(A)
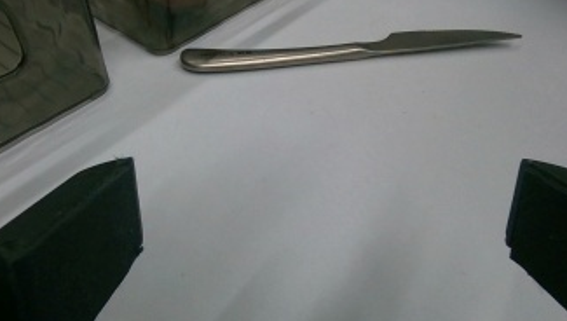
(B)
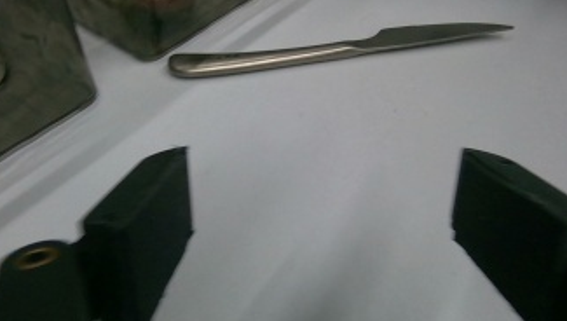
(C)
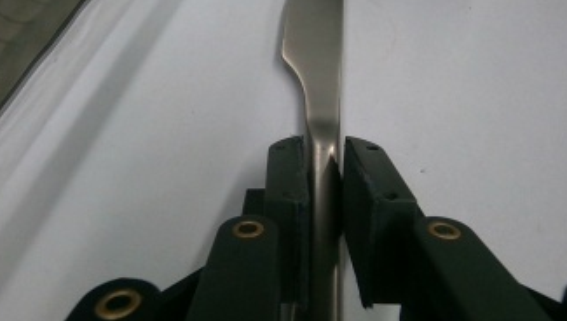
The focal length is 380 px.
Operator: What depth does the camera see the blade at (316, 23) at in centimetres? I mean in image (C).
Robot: 12.3
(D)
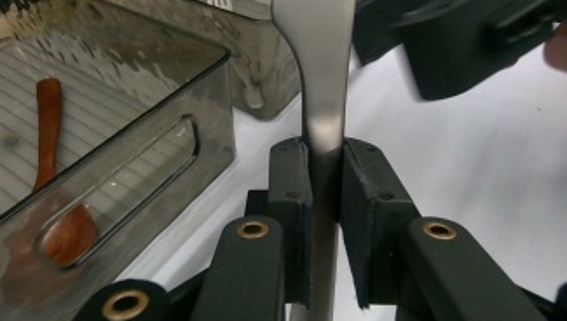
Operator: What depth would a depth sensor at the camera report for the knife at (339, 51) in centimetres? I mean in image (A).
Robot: 22.9
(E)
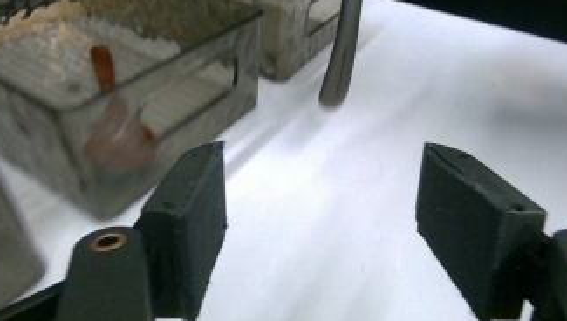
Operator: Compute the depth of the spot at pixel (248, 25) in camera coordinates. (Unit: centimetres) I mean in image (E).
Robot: 24.2
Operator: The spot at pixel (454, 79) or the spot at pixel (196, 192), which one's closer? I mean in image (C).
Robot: spot at pixel (196, 192)
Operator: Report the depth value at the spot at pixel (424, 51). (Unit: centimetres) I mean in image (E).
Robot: 39.8
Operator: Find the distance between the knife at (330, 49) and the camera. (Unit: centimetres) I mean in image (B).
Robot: 22.8
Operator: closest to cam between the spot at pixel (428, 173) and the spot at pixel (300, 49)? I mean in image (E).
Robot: spot at pixel (428, 173)
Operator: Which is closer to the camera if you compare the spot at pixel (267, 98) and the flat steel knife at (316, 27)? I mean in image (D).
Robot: flat steel knife at (316, 27)
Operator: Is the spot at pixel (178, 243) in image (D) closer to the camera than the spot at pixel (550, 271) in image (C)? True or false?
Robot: False
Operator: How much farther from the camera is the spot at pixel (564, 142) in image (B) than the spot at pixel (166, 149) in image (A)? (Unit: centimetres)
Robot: 2.9
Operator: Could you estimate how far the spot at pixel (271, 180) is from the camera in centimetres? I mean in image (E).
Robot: 24.5
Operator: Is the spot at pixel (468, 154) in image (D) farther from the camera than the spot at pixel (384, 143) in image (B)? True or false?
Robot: True
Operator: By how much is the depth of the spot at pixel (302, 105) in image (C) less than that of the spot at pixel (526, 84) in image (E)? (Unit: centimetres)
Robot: 25.2
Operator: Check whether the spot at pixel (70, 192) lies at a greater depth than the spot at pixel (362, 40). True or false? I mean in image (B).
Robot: False
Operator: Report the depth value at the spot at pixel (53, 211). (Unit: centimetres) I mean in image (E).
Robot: 21.3
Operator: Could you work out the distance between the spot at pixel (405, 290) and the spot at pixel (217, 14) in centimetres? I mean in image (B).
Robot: 19.4
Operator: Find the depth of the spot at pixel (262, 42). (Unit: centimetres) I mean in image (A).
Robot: 23.7
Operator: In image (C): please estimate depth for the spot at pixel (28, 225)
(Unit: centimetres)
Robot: 10.5
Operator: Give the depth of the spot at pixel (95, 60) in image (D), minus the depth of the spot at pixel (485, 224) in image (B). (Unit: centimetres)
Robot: 19.3
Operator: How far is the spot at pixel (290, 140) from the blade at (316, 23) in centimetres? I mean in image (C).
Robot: 4.8
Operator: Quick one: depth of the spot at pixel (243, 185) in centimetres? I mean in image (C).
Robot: 11.3
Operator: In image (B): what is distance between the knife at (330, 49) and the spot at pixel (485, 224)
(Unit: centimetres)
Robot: 16.7
